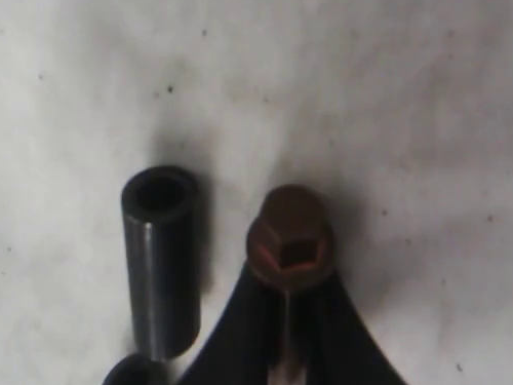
the sleeve real-world length ... 40 millimetres
the sleeve_width ... 14 millimetres
measured depth of the sleeve ... 93 millimetres
the bolt depth from viewpoint ... 85 millimetres
spatial distance the sleeve at pixel (163, 260) to the bolt at pixel (291, 246) ... 26 millimetres
